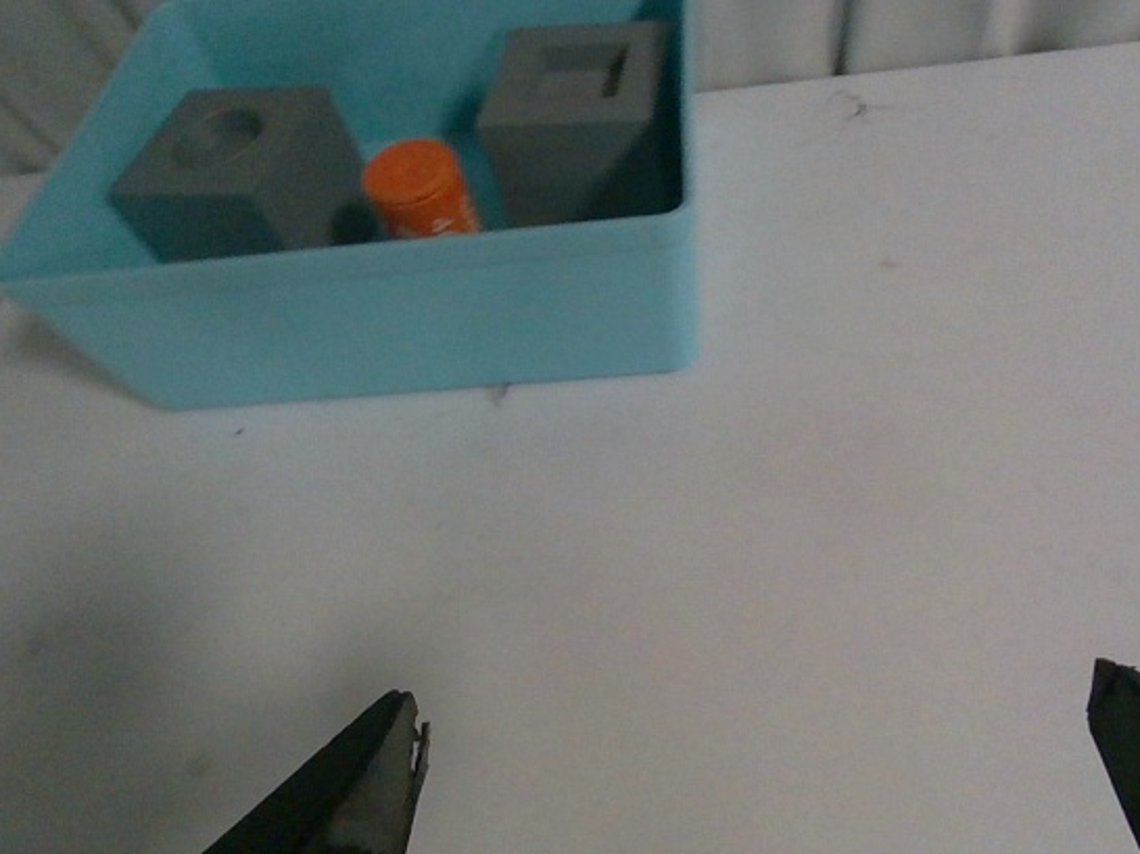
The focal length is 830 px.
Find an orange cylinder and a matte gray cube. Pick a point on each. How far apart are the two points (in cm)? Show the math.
Orange cylinder: pixel (412, 178), depth ≈ 39.0 cm
Matte gray cube: pixel (249, 168), depth ≈ 40.5 cm
Difference in the image plane ≈ 8.6 cm
Depth difference = 40.5 − 39.0 = 1.5 cm
Straight-line distance = √(difference in the image plane² + depth difference²) = √(8.6² + 1.5²) = 8.7 cm
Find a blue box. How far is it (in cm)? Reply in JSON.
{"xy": [575, 301], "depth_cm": 36.7}
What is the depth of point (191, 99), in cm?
44.8
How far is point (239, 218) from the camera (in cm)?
40.9
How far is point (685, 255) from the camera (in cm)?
34.5
